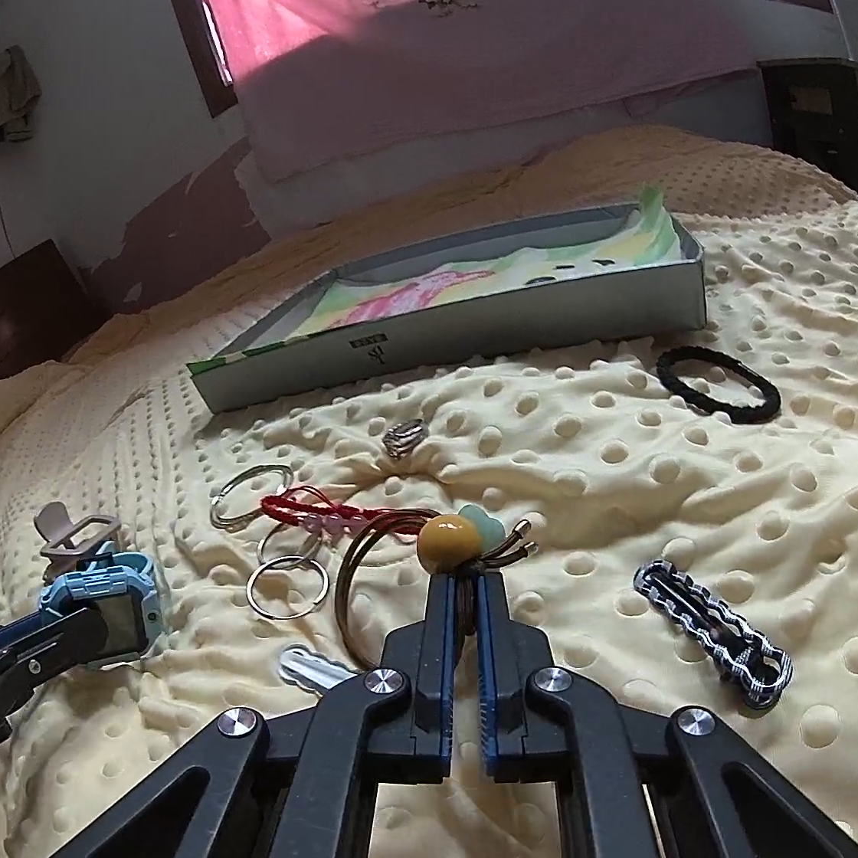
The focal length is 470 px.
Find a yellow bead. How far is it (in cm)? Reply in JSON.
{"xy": [450, 540], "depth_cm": 11.9}
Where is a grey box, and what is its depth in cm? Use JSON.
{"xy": [650, 298], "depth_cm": 19.6}
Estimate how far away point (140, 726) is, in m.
0.121
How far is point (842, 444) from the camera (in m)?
0.121
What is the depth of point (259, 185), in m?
1.065
